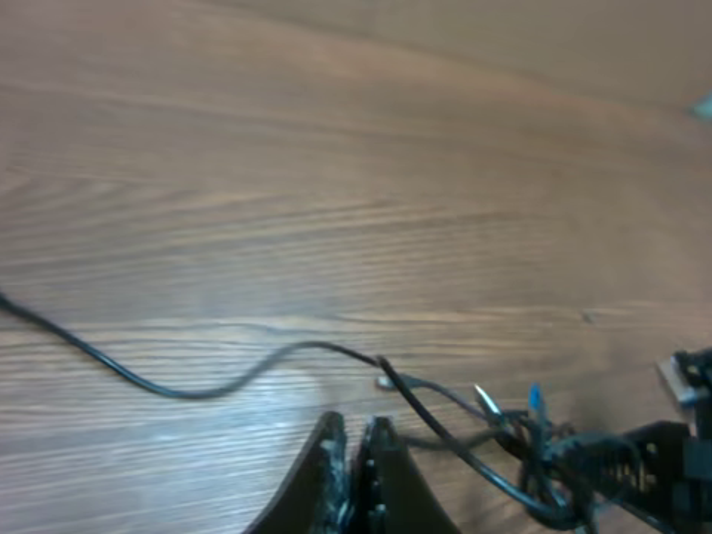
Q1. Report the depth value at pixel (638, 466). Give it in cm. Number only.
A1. 33.0

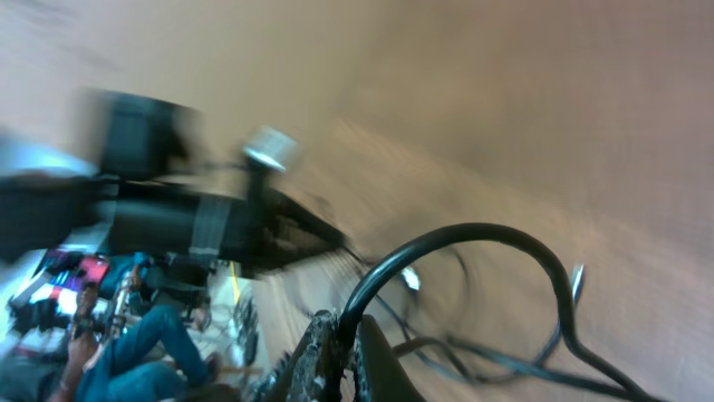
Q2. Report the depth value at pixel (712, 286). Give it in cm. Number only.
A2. 24.4

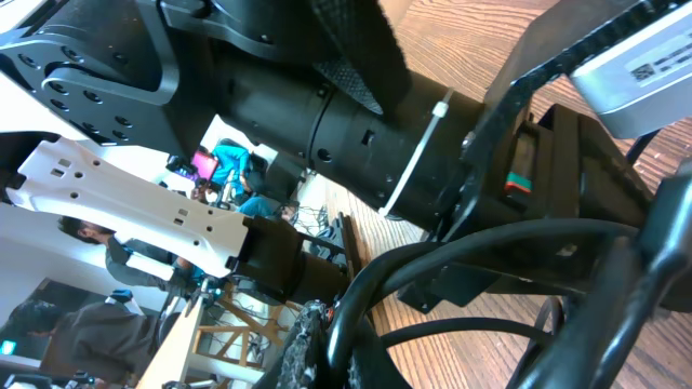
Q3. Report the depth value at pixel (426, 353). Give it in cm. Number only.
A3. 30.9

